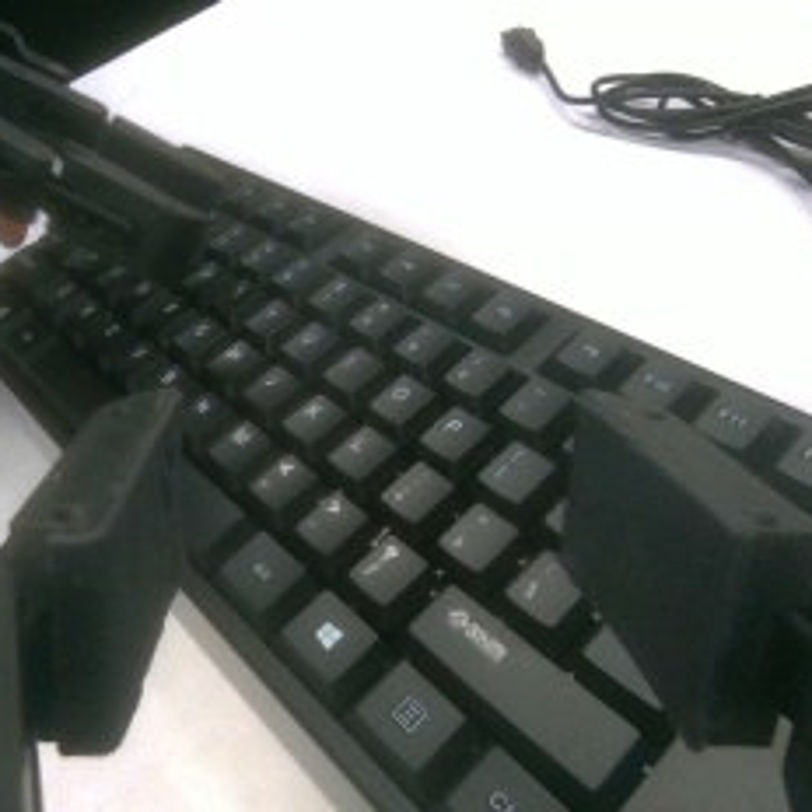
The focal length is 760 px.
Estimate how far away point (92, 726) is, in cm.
7.2
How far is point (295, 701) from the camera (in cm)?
15.9
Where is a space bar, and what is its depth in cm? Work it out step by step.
Pixel: (561, 726)
Edge pixels: (499, 718), (544, 661)
Span in the image = sqrt((544 - 499)**2 + (718 - 661)**2) = 73 px
Real span ~ 1.4 cm
Distance from the camera = focal length * real span / span in the image = 760 * 1.4 / 73 = 14.6 cm
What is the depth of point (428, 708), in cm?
14.7
